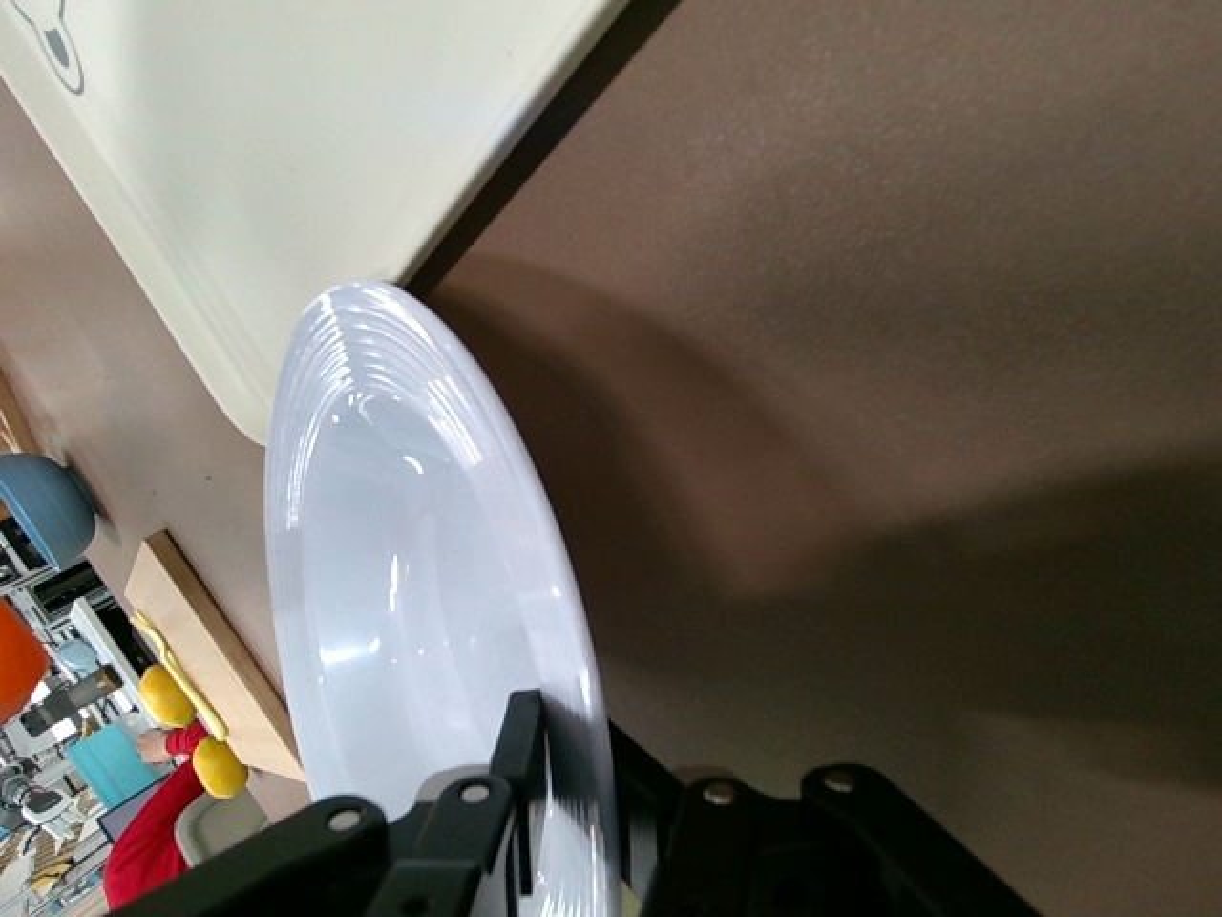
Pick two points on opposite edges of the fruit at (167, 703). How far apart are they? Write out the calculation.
Actual size: about 7.6 cm
Opposite edges: (146, 675), (184, 725)
Size in the image = sqrt((184 - 146)^2 + (725 - 675)^2) = 63 px
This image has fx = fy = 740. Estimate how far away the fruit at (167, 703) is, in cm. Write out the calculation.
Depth = focal length * actual size / size in the image = 740 * 7.6 / 63 = 89.3 cm
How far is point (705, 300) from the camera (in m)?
0.14
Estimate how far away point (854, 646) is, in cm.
15.5
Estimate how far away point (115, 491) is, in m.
0.65
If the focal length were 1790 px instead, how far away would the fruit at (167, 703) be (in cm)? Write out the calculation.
Depth = focal length * actual size / size in the image = 1790 * 7.6 / 63 = 215.9 cm
